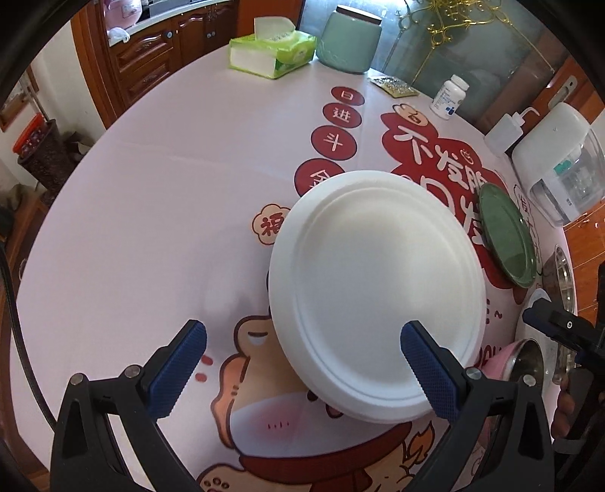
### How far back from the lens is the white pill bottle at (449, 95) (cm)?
30.1

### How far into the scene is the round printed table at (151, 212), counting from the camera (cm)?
17.9

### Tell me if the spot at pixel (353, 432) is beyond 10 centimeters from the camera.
Yes

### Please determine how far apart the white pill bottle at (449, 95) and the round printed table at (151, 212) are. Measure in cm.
52.1

